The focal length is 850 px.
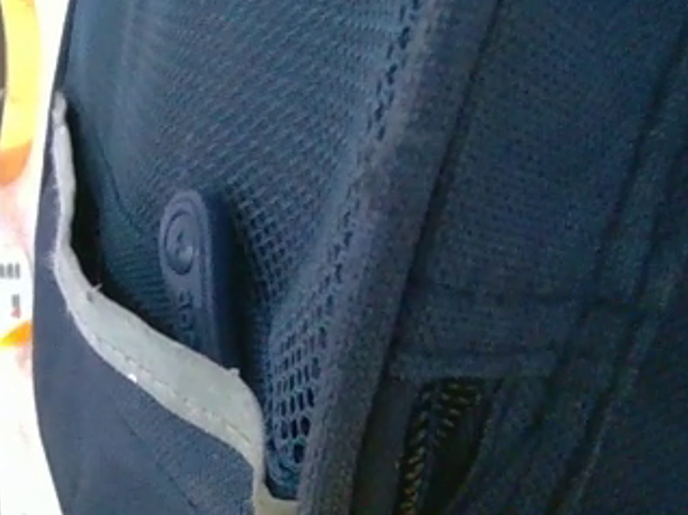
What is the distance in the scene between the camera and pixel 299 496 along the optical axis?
2.99 inches

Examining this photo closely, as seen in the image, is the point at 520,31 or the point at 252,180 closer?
the point at 520,31

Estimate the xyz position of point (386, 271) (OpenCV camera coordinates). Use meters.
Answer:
(0.003, 0.001, 0.069)

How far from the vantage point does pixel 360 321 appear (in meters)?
0.070

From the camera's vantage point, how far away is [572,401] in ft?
0.291

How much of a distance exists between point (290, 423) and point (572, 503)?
3.3 cm

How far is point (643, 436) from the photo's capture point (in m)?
0.094

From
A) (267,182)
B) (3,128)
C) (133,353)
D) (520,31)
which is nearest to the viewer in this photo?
(520,31)

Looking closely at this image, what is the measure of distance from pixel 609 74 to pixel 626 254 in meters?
0.019

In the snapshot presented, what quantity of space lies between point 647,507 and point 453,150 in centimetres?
5.2

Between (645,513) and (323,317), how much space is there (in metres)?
0.048

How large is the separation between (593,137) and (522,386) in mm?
25

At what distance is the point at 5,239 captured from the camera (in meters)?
0.568

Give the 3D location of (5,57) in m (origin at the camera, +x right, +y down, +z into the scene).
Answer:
(-0.201, -0.119, 0.496)

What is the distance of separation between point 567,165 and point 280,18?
1.57 inches

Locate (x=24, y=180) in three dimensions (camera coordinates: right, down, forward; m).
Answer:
(-0.203, -0.049, 0.533)

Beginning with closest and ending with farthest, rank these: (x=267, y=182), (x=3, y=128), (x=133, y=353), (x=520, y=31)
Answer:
(x=520, y=31) → (x=267, y=182) → (x=133, y=353) → (x=3, y=128)

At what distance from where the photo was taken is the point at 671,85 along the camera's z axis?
83 millimetres

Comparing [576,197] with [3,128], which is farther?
[3,128]

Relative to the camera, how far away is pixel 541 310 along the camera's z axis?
82mm

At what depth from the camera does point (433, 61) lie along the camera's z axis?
67 mm

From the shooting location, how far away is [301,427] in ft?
0.251

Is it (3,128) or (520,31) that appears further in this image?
(3,128)
